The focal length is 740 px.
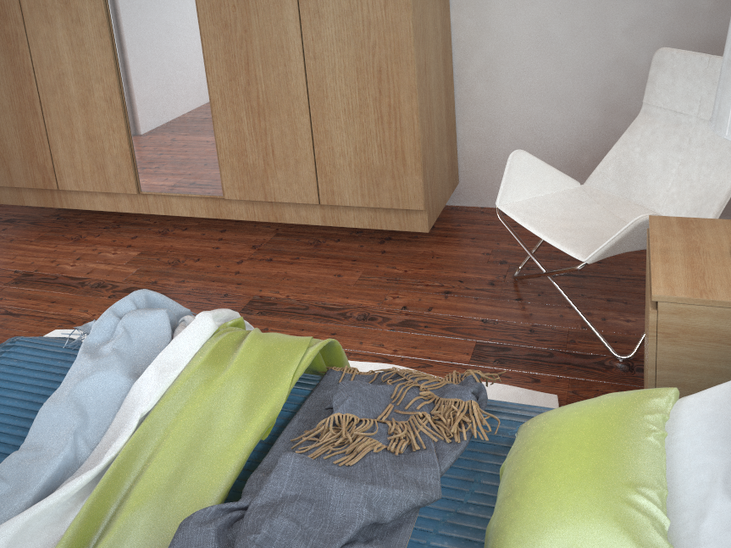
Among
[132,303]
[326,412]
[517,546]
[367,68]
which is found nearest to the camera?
[517,546]

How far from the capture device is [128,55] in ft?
9.83

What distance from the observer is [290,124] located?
2.88 metres

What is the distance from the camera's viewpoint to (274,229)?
134 inches

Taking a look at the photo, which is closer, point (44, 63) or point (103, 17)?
point (103, 17)

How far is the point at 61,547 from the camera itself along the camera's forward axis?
132cm

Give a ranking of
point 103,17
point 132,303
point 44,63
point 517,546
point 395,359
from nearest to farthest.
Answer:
1. point 517,546
2. point 132,303
3. point 395,359
4. point 103,17
5. point 44,63

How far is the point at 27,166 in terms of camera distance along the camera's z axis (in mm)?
3438

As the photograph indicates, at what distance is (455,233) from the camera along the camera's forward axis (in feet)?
10.5

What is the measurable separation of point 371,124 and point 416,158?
216 mm

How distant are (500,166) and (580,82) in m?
0.52

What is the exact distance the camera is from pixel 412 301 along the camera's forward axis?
271 centimetres

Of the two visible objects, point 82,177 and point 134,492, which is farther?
point 82,177

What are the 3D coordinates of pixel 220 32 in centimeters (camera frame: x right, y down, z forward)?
(-57, -94, 279)

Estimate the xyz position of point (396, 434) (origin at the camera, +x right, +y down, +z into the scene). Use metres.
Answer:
(0.06, 0.30, 1.53)

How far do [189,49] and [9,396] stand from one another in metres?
1.57

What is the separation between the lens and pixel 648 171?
2.57 meters

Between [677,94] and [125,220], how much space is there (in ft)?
8.38

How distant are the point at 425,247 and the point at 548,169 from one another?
651mm

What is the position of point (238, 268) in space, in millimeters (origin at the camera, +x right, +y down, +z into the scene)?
(-515, -25, 3061)

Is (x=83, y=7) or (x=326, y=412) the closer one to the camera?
(x=326, y=412)

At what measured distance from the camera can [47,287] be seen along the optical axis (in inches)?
120

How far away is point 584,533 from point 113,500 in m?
0.82
